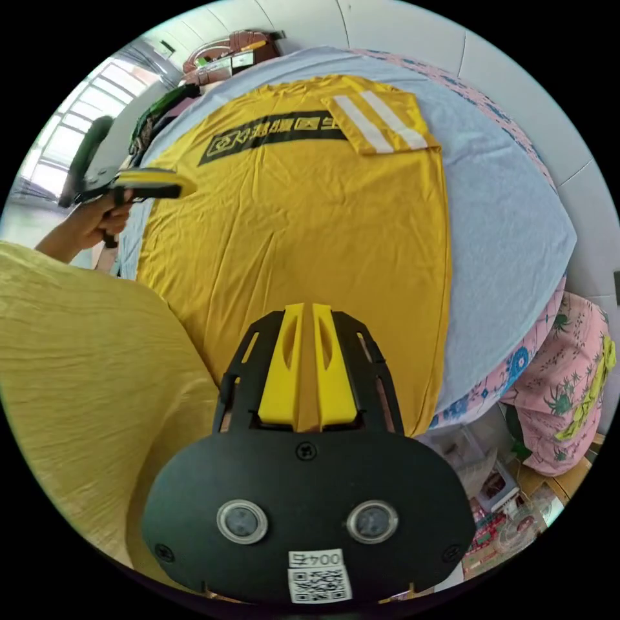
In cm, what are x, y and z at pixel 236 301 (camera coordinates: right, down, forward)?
(-10.6, -1.9, 24.3)

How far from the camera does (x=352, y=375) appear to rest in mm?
74

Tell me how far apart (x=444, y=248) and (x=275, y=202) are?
24.1 cm

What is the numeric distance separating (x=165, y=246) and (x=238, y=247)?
0.205m

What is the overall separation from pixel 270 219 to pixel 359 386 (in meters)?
0.244

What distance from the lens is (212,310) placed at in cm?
25.3

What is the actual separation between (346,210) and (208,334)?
10.60 inches

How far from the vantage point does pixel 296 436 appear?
0.048 meters

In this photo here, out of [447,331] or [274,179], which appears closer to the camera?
[447,331]

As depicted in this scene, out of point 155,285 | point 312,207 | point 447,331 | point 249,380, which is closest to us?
point 249,380

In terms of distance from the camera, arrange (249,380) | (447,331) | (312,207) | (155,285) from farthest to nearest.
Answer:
(155,285)
(312,207)
(447,331)
(249,380)

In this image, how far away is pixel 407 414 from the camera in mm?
194

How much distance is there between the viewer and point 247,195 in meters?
0.243

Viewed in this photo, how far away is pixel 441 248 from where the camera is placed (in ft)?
0.608

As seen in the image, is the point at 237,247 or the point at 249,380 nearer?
the point at 249,380

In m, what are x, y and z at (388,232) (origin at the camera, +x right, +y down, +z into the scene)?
(0.096, -0.102, 0.200)

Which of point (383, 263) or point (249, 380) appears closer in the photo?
point (249, 380)

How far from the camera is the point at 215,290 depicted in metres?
0.251

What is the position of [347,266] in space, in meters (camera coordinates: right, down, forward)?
(0.044, -0.058, 0.211)

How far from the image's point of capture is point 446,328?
0.184 m

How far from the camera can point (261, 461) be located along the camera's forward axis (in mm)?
41

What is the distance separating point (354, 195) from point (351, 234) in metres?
0.061

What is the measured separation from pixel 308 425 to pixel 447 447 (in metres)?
1.434
